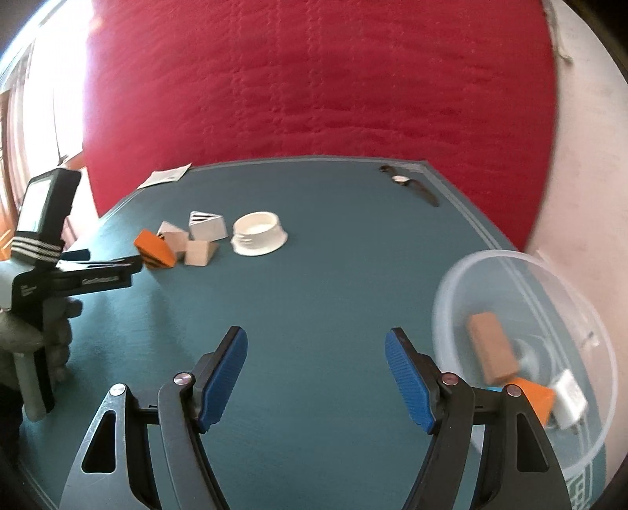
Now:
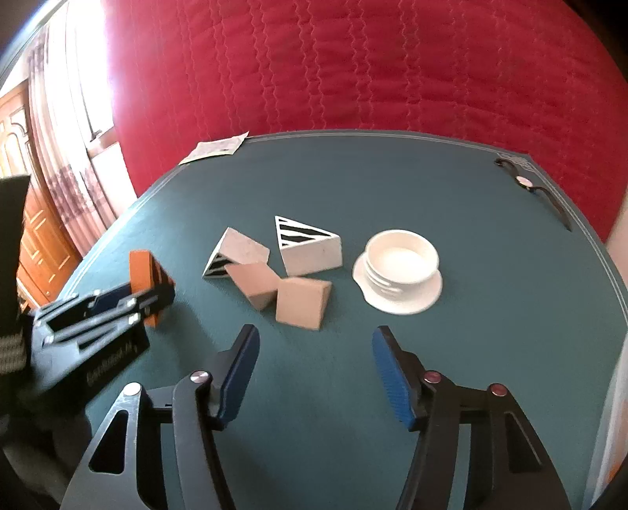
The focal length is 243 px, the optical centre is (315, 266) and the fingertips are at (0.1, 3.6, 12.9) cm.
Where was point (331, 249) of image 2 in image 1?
[219, 225]
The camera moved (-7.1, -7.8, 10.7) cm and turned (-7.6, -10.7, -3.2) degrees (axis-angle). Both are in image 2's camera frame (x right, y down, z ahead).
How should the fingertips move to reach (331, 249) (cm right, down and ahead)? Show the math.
Match in image 1: (219, 225)
Lens distortion: too large to triangulate
Estimated depth ≈ 16.9 cm
Right of the camera = (x − centre x) × depth / focal length = (331 − 315) × 16.9 / 243 = 1.1 cm
Down from the camera = (y − centre y) × depth / focal length = (249 − 266) × 16.9 / 243 = -1.2 cm
Offset = (right, down, depth) − fingertips = (1.1, -1.2, 16.9) − (0.1, 3.6, 12.9) = (1.0, -4.8, 4.0) cm
If I closed now, would that point be between the fingertips? no
